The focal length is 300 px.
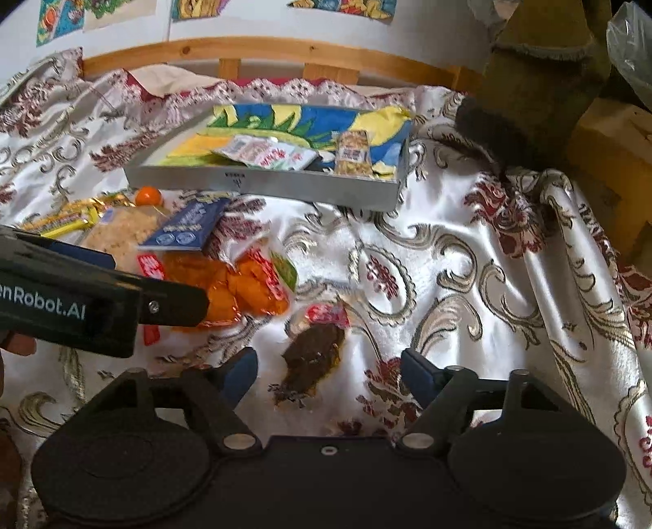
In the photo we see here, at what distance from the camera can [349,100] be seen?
478 mm

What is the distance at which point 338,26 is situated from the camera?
506mm

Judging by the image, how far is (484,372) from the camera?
189mm

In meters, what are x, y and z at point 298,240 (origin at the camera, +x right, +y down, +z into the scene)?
(-0.027, -0.035, 0.261)

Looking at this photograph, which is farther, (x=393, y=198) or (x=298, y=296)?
(x=393, y=198)

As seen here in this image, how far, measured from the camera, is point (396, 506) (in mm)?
39

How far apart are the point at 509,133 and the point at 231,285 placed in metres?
0.314

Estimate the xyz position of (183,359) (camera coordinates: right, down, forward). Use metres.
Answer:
(-0.094, 0.050, 0.176)

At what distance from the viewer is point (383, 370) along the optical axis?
18.6cm

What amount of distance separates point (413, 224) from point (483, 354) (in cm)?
16.5

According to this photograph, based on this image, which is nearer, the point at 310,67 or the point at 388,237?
the point at 388,237

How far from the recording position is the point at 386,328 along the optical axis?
0.733 ft

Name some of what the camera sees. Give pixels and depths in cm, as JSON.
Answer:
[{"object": "dark brown snack", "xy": [315, 353], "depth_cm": 17.1}, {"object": "grey tray", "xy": [260, 185], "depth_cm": 29.5}, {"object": "orange snack bag", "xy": [228, 285], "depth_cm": 19.6}, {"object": "blue packet", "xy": [187, 228], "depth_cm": 19.3}]

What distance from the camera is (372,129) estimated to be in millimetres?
428

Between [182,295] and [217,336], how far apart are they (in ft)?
0.267

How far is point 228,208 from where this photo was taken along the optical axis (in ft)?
0.884

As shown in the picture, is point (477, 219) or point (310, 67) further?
point (310, 67)

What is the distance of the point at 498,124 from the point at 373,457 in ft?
1.099
